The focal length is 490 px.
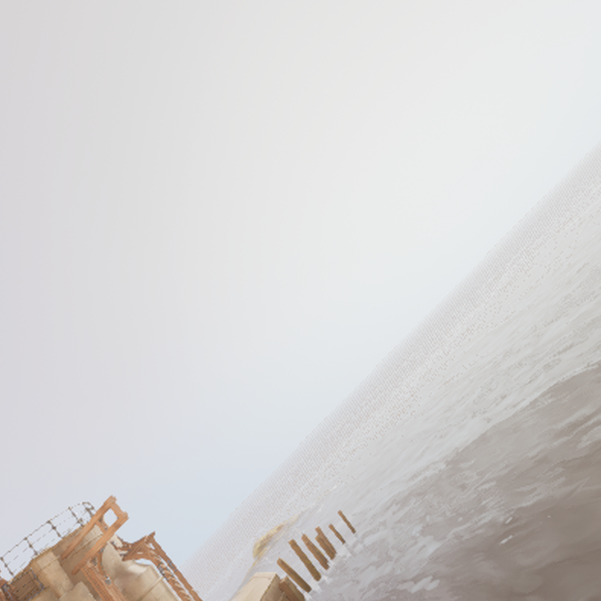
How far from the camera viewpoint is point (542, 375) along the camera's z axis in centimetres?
2329

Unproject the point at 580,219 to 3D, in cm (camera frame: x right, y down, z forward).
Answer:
(3632, -1059, 6610)

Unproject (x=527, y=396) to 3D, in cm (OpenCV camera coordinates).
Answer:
(999, 426, 2254)

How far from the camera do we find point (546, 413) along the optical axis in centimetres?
1887

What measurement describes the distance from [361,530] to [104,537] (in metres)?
14.7

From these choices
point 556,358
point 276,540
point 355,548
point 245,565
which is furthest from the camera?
point 245,565

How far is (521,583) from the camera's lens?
11506mm

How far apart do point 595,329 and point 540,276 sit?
32.7m

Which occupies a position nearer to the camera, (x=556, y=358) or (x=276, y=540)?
(x=556, y=358)

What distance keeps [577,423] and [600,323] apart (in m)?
8.49

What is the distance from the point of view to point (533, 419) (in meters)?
19.5

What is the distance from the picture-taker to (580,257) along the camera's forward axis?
4134 centimetres

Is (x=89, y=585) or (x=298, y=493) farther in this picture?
(x=298, y=493)

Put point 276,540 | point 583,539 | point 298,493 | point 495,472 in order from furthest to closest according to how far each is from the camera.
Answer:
point 298,493
point 276,540
point 495,472
point 583,539

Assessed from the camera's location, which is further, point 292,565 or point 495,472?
point 292,565

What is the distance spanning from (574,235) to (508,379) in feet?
124

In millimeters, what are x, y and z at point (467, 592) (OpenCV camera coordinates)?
(4243, 7511, 13029)

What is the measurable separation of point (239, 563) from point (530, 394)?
5768cm

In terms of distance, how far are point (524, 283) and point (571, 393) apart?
44.5 meters

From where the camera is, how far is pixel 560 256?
172 ft

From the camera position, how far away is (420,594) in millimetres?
15128

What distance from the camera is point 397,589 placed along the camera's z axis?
16.8 metres

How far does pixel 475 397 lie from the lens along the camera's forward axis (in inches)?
1216
